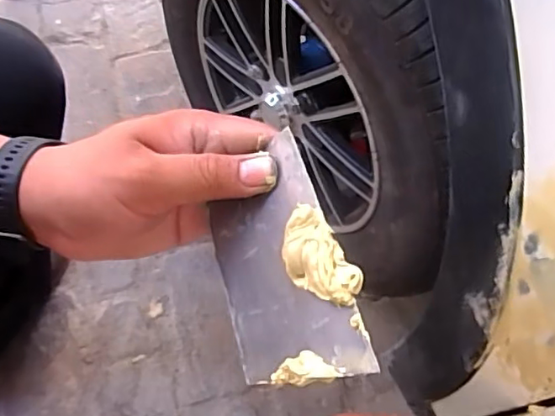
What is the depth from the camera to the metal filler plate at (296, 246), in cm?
27.2
